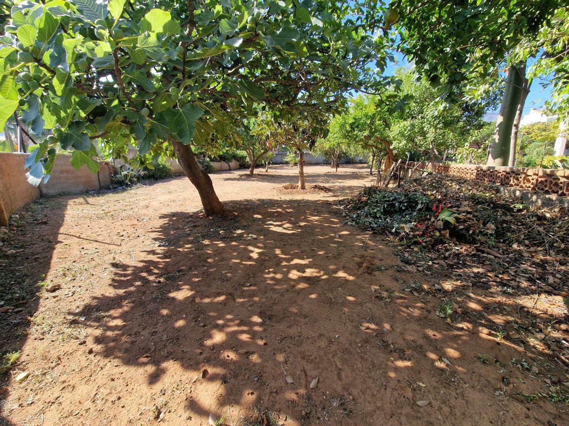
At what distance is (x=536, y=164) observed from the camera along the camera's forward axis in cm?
1877

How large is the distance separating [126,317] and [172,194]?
8172mm

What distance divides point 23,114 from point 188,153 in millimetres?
4323

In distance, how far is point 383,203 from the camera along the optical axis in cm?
612

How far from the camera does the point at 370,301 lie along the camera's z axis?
9.49 feet

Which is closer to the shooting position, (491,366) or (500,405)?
(500,405)

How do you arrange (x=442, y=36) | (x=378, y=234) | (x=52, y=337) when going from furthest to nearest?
(x=378, y=234) > (x=442, y=36) > (x=52, y=337)

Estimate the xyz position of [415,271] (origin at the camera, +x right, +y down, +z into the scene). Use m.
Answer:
(1.96, 0.88, 3.58)

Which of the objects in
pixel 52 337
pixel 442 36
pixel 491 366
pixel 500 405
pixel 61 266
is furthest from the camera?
pixel 61 266

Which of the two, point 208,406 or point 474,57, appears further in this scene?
point 474,57

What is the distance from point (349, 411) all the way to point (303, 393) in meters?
0.35

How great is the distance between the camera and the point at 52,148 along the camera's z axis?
1.61 m

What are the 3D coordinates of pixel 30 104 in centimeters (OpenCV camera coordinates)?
(-154, -66, 145)

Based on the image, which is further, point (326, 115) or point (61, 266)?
point (326, 115)

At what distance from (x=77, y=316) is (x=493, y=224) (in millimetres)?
6551

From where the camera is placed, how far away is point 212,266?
385 centimetres

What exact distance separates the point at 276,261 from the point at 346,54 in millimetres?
3024

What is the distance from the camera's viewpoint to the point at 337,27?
2832 millimetres

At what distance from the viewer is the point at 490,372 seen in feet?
6.50

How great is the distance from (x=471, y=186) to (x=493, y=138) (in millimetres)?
2580

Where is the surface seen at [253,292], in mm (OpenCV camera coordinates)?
(-405, 1055, 3154)

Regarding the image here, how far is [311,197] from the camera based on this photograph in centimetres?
958

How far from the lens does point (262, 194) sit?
10367 millimetres
